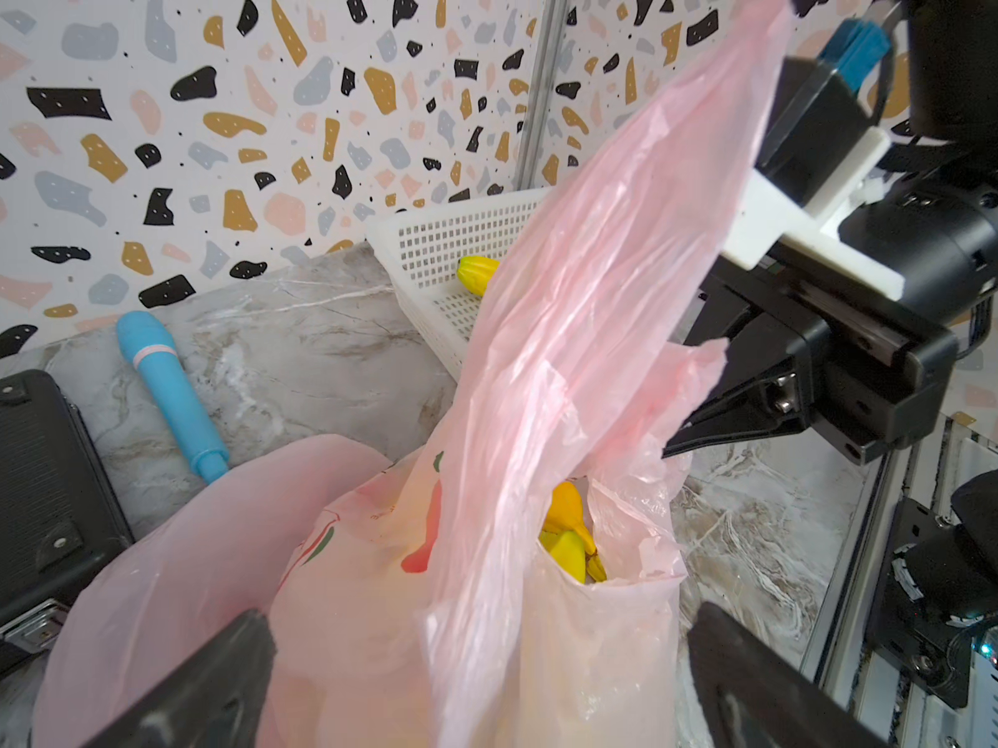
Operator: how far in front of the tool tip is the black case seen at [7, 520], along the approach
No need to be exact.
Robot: 6 inches
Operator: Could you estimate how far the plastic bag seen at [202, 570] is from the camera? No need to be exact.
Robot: 10 inches
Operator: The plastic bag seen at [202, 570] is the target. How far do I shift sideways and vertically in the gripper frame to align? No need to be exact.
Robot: 7 inches to the left; 5 inches down
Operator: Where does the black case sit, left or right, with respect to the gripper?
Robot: left
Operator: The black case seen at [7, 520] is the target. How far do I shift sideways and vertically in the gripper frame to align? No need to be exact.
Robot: 12 inches to the left; 4 inches down
